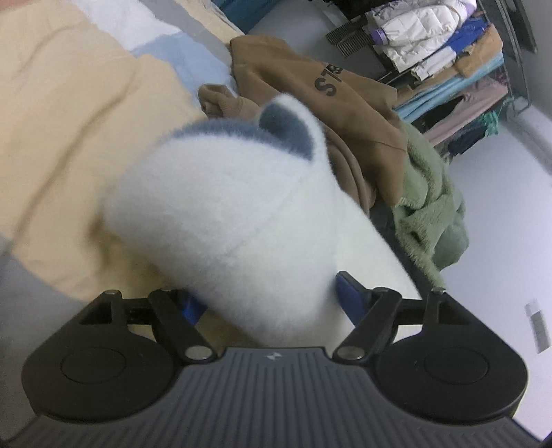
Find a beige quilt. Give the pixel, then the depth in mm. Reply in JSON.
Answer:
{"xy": [68, 120], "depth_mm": 114}

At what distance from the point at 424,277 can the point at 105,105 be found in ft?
1.87

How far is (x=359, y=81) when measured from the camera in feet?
1.57

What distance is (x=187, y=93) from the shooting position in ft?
0.72

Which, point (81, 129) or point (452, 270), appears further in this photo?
point (452, 270)

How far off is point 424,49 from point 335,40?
88.4cm

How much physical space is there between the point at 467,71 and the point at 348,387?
1762 mm

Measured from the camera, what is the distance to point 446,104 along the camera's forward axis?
1.37m

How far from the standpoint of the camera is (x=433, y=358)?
1.96 inches

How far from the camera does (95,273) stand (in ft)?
0.32

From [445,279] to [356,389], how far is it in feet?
6.37

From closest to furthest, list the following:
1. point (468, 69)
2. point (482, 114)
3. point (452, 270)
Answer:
1. point (468, 69)
2. point (482, 114)
3. point (452, 270)

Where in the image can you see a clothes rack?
(520, 59)

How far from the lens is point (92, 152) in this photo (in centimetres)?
12.2

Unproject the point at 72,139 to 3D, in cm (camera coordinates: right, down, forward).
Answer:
(-12.2, -4.6, 11.2)

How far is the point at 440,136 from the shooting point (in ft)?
4.32

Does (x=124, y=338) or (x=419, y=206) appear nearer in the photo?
(x=124, y=338)

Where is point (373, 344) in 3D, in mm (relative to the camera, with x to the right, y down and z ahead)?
(27, 36, 62)

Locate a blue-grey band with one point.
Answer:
(229, 129)

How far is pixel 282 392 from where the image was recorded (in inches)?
1.81

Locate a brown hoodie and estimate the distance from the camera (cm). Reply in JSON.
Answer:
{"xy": [327, 114], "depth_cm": 35.5}
